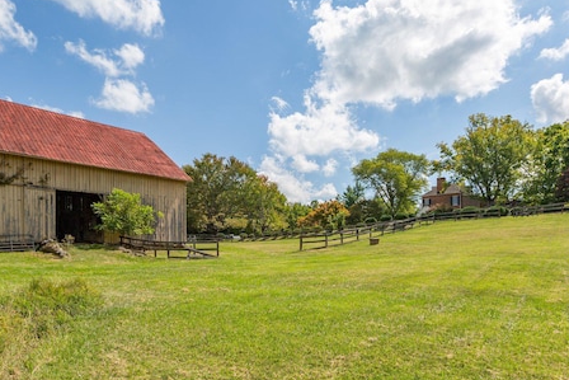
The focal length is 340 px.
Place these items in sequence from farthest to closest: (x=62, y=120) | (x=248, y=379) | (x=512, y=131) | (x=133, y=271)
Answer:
(x=512, y=131)
(x=62, y=120)
(x=133, y=271)
(x=248, y=379)

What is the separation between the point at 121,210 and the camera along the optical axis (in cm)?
1852

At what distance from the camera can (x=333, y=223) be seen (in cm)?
4272

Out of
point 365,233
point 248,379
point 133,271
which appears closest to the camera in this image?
point 248,379

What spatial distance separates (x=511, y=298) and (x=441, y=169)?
43.8 meters

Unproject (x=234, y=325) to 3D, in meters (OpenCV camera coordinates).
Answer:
(-0.82, 2.23, 5.41)

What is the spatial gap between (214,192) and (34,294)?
3932 cm

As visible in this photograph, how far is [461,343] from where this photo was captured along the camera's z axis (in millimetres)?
4695

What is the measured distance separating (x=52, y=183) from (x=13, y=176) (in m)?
1.73

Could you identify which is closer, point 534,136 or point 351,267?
point 351,267

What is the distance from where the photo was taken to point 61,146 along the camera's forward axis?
19.1 metres

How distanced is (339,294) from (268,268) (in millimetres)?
4812

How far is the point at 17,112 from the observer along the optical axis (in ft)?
64.0

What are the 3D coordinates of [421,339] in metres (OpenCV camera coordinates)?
(1.96, 2.18, 4.83)

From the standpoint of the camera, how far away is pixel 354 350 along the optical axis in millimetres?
4501

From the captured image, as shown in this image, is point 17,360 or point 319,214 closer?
point 17,360

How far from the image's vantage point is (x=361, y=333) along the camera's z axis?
5093mm

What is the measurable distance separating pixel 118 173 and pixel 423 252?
1765cm

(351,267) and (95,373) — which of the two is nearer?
(95,373)

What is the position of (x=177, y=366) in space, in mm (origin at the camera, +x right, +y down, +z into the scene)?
(-1328, 2192, 4044)

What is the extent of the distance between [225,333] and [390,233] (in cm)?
2659

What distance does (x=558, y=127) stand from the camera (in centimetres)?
4620

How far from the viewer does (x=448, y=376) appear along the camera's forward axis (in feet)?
12.4
